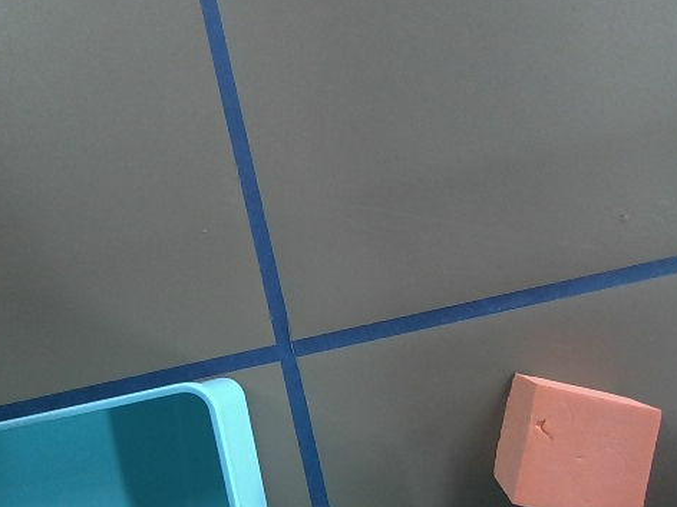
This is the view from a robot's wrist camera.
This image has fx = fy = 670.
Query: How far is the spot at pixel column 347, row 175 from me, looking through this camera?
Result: 0.390 m
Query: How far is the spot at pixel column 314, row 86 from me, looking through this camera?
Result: 0.394 m
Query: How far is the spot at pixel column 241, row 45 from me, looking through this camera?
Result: 0.398 m
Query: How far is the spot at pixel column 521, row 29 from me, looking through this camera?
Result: 0.391 m
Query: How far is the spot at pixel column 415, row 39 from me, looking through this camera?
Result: 0.393 m
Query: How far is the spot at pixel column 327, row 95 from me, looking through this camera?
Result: 0.393 m
